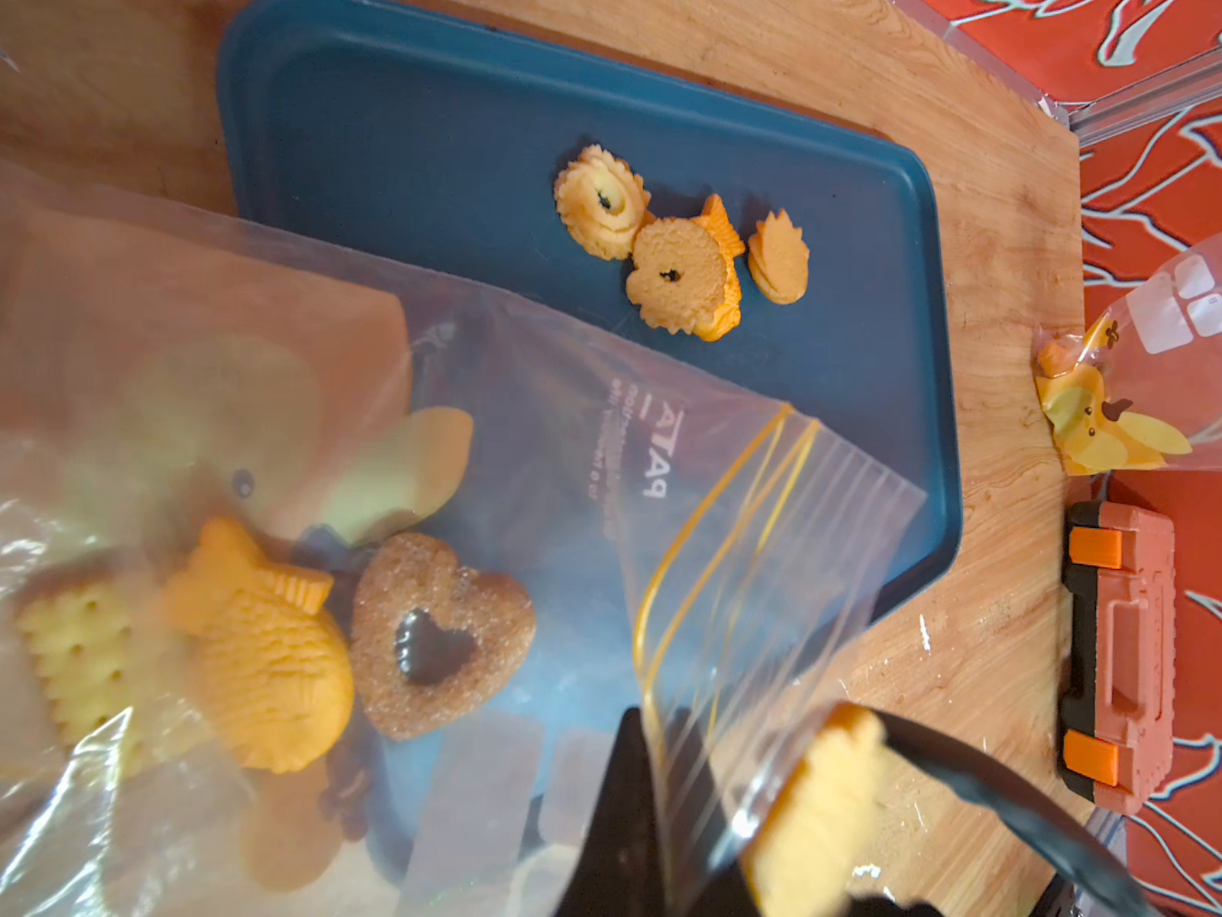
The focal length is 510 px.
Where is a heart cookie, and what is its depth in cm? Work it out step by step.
Location: (441, 636)
Edges: (354, 607), (505, 686)
Span in pixels = sqrt((505 - 354)^2 + (686 - 607)^2) = 170 px
True span: about 4.9 cm
Depth = focal length * true span / span in pixels = 510 * 4.9 / 170 = 14.7 cm
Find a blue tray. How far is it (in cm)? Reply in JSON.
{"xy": [414, 158], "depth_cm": 16.9}
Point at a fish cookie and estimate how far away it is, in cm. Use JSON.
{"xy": [265, 636], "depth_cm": 12.8}
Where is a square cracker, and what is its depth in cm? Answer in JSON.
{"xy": [82, 659], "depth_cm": 11.5}
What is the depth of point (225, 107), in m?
0.139
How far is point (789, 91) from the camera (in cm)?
28.5
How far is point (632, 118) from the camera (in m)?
0.220
